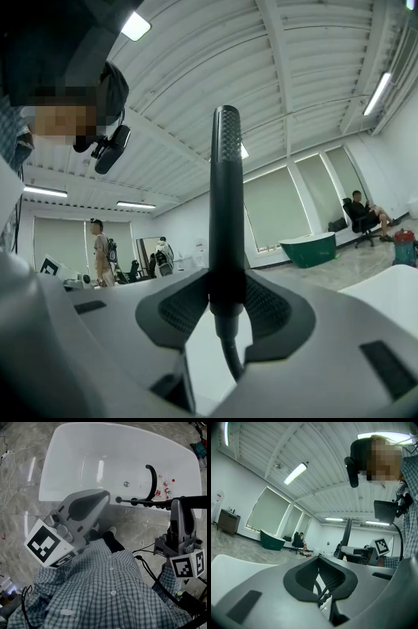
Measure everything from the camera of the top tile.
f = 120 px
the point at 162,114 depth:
1.555 metres.
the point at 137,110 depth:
1.385 metres.
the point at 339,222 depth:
2.101 metres.
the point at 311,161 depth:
2.637 metres.
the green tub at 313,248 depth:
1.947 metres.
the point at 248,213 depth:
3.627 metres.
